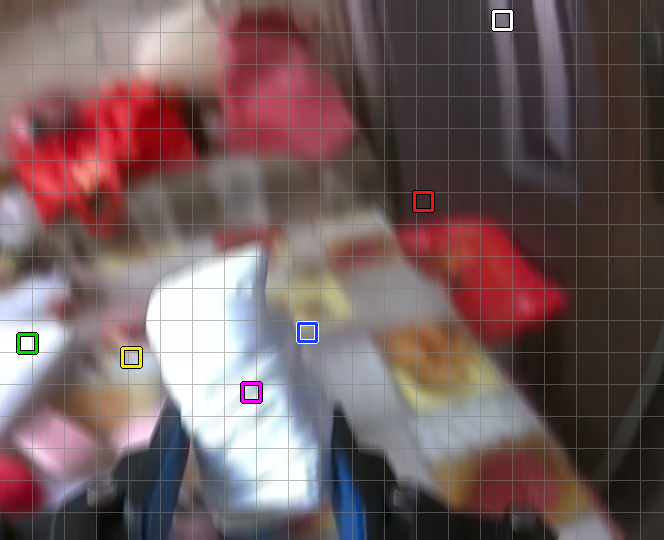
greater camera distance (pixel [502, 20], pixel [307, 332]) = Pixel [502, 20].
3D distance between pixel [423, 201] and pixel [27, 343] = 760 mm.
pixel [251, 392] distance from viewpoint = 101 mm.
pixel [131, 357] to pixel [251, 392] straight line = 378 mm.
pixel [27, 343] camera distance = 401 mm.
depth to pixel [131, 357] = 412 mm.
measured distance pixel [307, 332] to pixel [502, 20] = 642 mm.
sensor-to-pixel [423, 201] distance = 836 mm.
